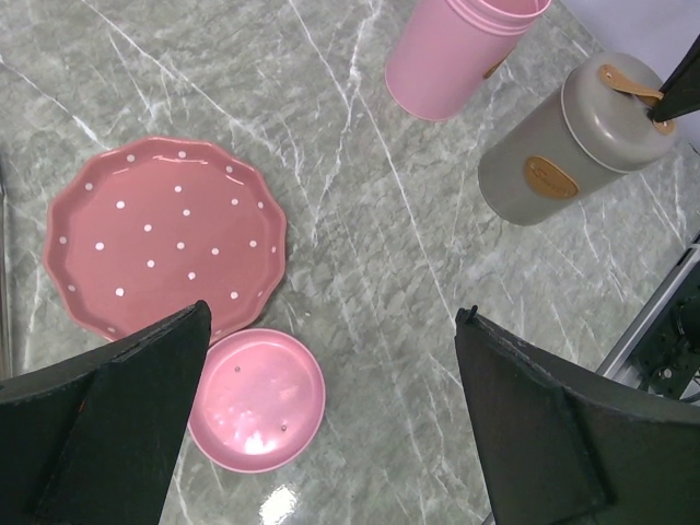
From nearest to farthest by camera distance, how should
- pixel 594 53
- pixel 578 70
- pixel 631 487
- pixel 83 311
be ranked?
1. pixel 631 487
2. pixel 83 311
3. pixel 578 70
4. pixel 594 53

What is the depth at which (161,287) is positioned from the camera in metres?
0.367

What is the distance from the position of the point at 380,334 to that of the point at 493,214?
198mm

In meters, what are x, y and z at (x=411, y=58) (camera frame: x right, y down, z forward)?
(0.066, -0.216, 0.445)

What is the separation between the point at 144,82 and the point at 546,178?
406 millimetres

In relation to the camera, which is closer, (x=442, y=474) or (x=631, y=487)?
(x=631, y=487)

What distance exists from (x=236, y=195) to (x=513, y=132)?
0.289m

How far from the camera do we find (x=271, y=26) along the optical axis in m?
0.479

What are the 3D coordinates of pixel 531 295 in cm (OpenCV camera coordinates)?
(20.3, 3.4, 47.5)

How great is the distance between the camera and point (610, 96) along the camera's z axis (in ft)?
1.178

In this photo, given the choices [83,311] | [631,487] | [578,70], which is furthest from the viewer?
[578,70]

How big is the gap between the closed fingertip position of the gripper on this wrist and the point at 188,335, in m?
0.047

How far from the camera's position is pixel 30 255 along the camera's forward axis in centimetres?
35.6

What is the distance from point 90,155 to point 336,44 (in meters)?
0.292

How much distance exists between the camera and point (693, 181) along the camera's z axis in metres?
0.597

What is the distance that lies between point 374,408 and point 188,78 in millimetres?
378

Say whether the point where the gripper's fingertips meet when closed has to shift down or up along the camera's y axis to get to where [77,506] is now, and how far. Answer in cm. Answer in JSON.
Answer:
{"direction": "down", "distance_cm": 2.8}

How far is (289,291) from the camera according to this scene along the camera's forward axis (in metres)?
0.406

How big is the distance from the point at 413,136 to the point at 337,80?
0.351 feet

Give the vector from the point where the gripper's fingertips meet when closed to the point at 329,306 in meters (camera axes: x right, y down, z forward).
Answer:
(-0.012, 0.022, 0.263)

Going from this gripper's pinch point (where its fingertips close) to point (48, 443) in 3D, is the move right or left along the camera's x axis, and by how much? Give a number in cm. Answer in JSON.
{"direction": "left", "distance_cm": 4.4}

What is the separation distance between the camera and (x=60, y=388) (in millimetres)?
75

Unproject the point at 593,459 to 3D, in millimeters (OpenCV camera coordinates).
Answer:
(37, 30, 65)

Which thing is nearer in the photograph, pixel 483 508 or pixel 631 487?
pixel 631 487

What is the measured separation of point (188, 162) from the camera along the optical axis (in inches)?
15.80

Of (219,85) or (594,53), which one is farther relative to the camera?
(594,53)

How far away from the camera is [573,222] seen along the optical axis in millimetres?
518
